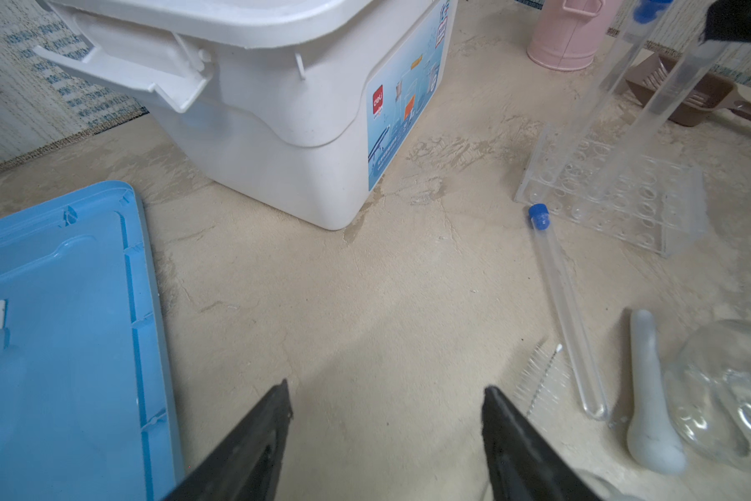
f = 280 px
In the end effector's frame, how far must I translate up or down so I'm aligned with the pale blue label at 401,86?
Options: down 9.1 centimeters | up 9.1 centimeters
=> up 9.1 centimeters
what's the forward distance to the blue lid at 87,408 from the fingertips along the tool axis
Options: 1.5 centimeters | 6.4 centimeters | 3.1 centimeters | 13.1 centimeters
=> 6.4 centimeters
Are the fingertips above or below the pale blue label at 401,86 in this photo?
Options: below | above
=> below
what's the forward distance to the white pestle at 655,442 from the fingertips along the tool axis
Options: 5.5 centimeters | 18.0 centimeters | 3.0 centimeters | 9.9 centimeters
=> 3.0 centimeters
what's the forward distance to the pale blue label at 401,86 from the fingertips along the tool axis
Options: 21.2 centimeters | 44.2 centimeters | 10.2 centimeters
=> 21.2 centimeters
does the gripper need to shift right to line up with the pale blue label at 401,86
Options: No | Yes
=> Yes
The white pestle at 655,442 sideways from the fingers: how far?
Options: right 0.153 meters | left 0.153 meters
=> right 0.153 meters
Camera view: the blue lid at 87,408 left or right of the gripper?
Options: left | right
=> left
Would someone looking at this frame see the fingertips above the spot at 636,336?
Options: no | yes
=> no
